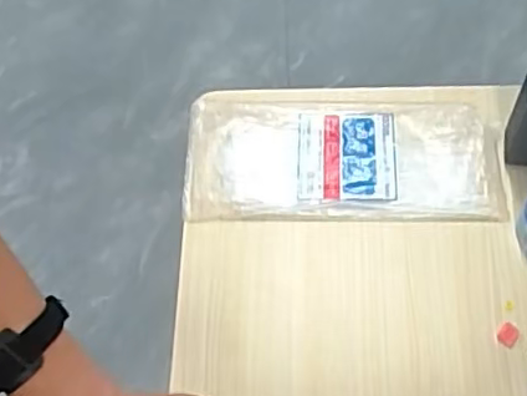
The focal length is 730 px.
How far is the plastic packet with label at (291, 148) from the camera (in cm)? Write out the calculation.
Edge pixels: (187, 158), (496, 158)
Physical span ≈ 37.5 cm
Span in pixels = 496 - 187 = 309 px
Distance = focal length * physical span / span in pixels = 730 * 37.5 / 309 = 88.6 cm
